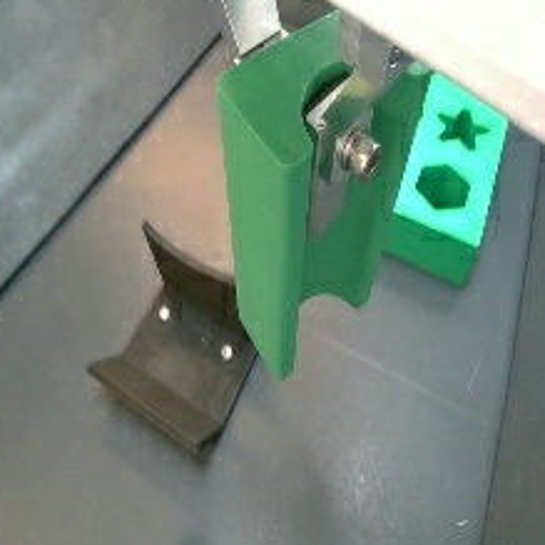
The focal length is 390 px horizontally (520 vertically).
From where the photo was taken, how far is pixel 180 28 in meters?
0.604

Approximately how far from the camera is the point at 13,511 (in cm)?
32.3

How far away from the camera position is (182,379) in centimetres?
35.7

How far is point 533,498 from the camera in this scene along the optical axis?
265 millimetres

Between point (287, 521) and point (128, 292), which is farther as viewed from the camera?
point (128, 292)

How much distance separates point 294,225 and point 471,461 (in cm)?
27.4

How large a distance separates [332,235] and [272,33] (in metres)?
0.065

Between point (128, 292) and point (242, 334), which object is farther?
point (128, 292)

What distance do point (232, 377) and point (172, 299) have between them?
0.094 meters

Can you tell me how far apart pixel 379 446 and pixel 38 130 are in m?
0.470

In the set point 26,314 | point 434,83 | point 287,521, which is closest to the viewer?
point 287,521

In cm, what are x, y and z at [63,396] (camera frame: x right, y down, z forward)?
(-19.8, 8.8, 36.8)

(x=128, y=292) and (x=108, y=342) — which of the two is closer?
(x=108, y=342)

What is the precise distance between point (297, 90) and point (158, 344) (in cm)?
30.3

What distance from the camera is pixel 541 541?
24.9cm

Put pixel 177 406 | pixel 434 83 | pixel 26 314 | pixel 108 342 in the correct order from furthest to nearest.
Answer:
pixel 434 83
pixel 26 314
pixel 108 342
pixel 177 406

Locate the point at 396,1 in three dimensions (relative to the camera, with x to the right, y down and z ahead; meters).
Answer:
(0.022, -0.036, 0.067)

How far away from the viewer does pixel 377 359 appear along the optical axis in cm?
35.6

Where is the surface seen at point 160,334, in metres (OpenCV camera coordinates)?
(-0.109, 0.045, 0.381)

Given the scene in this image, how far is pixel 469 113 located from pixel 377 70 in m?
0.396

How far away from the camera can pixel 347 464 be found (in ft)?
1.041

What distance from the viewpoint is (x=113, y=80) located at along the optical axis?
0.531m

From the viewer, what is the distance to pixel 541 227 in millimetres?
390
